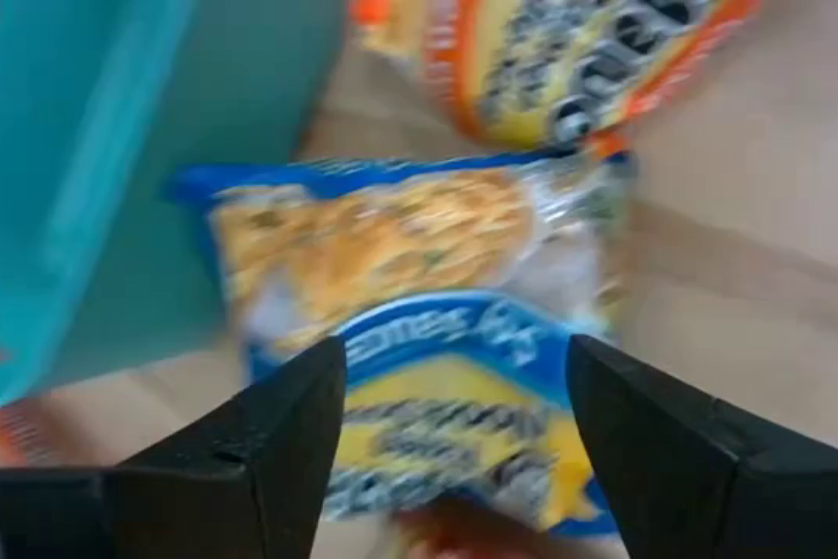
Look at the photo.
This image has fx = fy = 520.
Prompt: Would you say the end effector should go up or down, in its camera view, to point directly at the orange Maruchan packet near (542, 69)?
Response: up

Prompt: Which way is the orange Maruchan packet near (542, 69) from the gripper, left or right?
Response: right

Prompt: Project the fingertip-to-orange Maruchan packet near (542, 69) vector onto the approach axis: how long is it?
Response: 4.4 cm

